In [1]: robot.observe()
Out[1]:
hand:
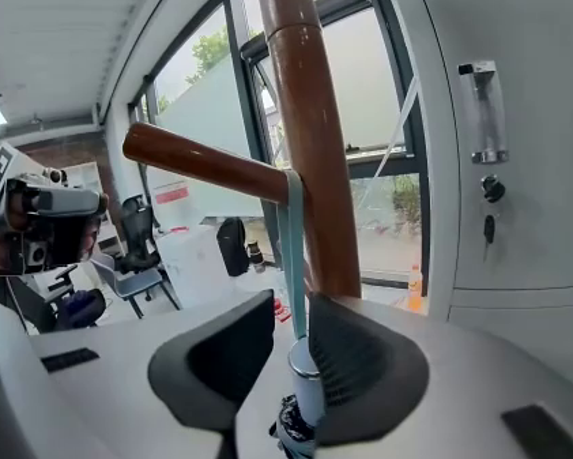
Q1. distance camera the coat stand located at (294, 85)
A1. 89 mm

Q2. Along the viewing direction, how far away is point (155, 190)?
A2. 1151 mm

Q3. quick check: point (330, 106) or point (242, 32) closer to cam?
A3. point (330, 106)

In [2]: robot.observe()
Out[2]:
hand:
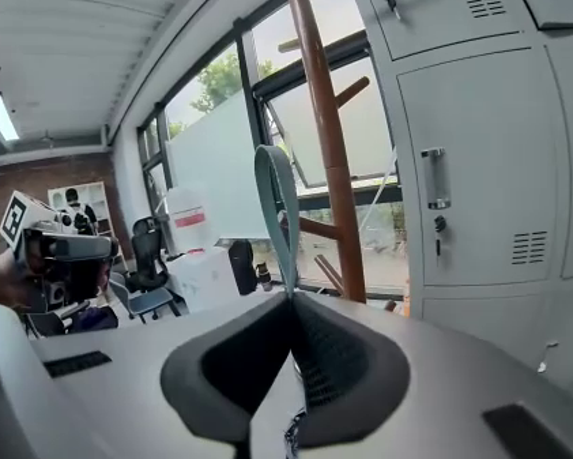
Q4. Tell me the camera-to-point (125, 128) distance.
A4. 2728 mm

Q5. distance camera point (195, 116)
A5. 1970 mm

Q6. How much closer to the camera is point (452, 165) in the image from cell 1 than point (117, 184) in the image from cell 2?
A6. 3197 mm

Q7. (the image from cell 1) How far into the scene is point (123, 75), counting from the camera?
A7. 1769 mm

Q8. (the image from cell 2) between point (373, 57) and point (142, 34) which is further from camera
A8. point (142, 34)

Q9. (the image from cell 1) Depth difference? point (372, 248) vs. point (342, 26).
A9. 506 mm

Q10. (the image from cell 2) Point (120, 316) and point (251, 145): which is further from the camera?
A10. point (120, 316)

